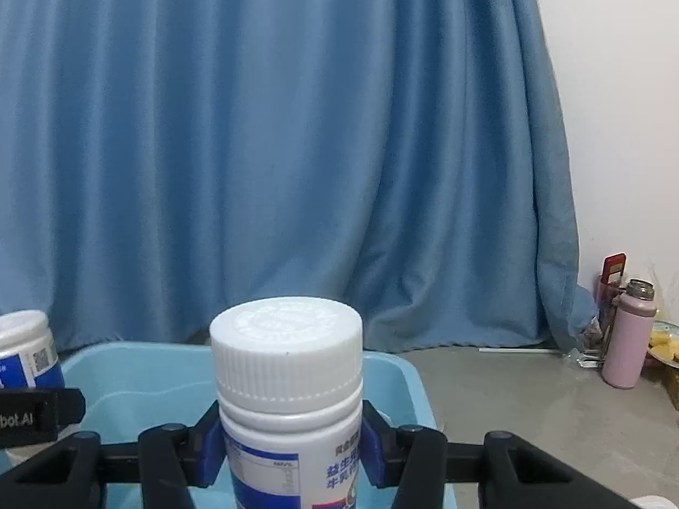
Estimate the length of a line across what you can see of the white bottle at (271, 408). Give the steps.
Actual size ≈ 3.8 cm
Opposite edges: (220, 408), (361, 408)
Size in pixels = 361 − 220 = 141 px
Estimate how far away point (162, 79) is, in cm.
68.9
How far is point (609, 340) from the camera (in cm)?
57.7
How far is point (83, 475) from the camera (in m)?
0.070
